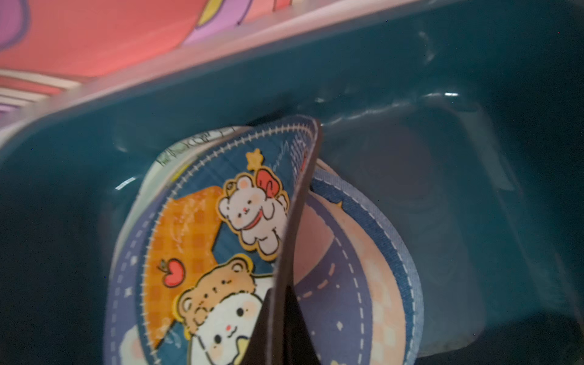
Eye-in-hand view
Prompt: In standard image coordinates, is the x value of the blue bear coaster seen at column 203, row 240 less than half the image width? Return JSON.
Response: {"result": "yes"}

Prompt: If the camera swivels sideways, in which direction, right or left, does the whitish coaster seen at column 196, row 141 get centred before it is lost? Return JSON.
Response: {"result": "left"}

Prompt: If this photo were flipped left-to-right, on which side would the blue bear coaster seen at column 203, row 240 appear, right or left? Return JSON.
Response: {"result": "right"}

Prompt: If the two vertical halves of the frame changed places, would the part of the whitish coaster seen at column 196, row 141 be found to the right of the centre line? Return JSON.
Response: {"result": "yes"}

